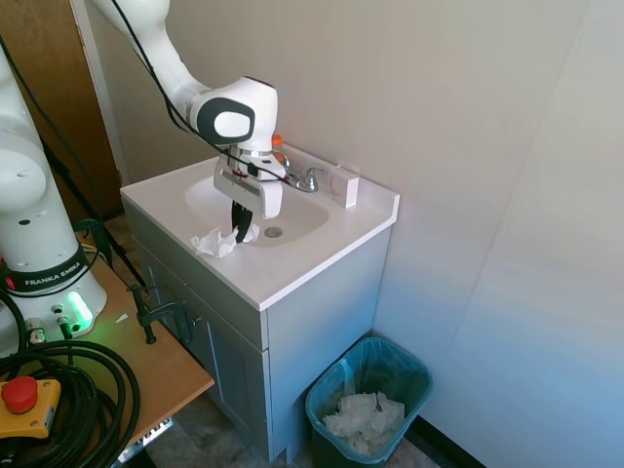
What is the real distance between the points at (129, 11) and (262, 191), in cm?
35.1
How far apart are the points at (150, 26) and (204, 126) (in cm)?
16.4
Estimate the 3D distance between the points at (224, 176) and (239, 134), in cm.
16.6
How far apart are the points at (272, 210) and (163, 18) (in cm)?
36.8
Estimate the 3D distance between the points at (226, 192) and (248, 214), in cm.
7.2
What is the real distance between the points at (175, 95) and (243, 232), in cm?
31.0
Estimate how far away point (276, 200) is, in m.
0.769
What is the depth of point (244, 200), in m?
0.806
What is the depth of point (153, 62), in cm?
67.5
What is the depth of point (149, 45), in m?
0.648
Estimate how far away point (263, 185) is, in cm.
74.4
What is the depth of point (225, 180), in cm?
84.5
